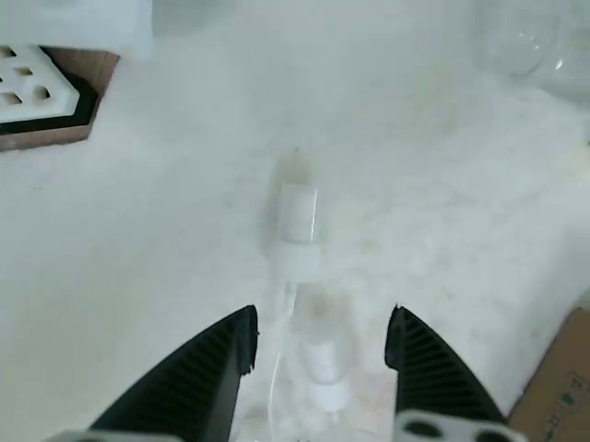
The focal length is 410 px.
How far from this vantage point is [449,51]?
0.513 ft

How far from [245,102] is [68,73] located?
0.061 metres

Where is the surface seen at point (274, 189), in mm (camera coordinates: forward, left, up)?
(170, 12, 13)

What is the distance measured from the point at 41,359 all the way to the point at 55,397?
0.023 metres

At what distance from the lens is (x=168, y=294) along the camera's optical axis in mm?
184

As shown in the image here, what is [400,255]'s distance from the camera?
19.0cm

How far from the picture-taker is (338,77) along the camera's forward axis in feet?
0.508

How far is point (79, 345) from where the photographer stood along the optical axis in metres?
0.191

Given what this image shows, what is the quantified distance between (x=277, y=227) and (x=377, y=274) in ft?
0.173

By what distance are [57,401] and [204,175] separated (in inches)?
5.45

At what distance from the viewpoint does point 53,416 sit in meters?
0.207

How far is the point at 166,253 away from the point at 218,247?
22mm

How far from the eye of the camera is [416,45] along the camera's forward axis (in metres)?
0.153

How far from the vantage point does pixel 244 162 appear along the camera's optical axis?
0.165m

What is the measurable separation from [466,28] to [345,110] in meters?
0.053

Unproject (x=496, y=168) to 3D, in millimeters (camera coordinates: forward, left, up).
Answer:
(178, -83, 23)

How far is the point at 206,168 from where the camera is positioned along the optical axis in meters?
0.164

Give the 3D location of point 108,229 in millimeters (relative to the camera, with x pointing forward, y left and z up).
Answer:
(170, 79, -3)
